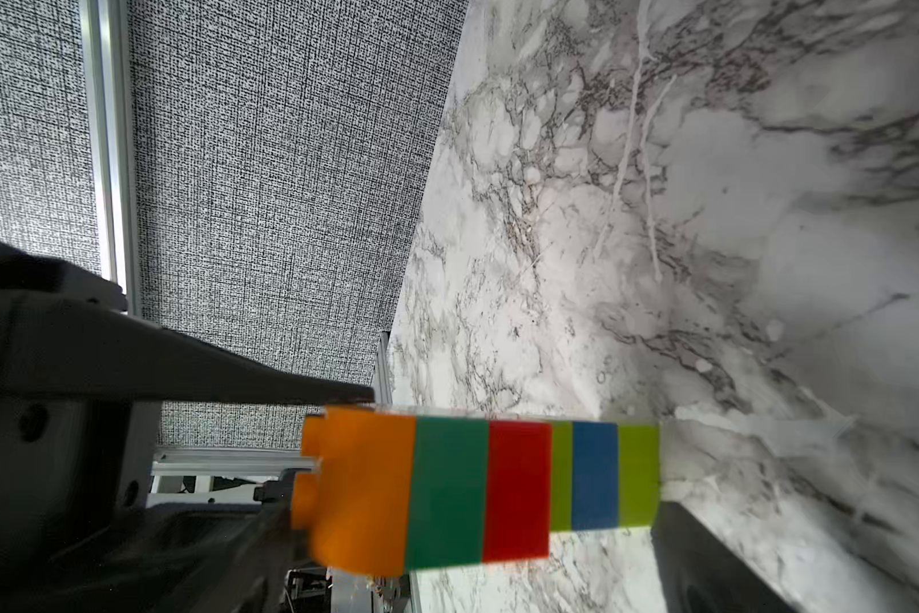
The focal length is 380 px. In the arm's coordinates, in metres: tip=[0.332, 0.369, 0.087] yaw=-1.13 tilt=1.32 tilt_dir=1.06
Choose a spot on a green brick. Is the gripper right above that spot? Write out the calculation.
Green brick: at (452, 441)
Spot straight below the gripper: (473, 532)
Error right in the image: about 0.002 m
Error up in the image: about 0.019 m
Image right, in the arm's axes = (cos(yaw), sin(yaw)) = (cos(-1.13), sin(-1.13)) = (0.427, -0.904)
Image up, in the arm's axes = (-sin(yaw), cos(yaw)) = (0.904, 0.427)
Move = error right * image right + error up * image up = 0.002 * (0.427, -0.904) + 0.019 * (0.904, 0.427) = (0.018, 0.006) m
Goal = tip + move = (0.332, 0.369) + (0.018, 0.006) = (0.350, 0.375) m
Distance to move = sqrt(0.018^2 + 0.006^2) = 0.019 m
Lined up (within 0.02 m)? 0.019 < 0.02, so yes
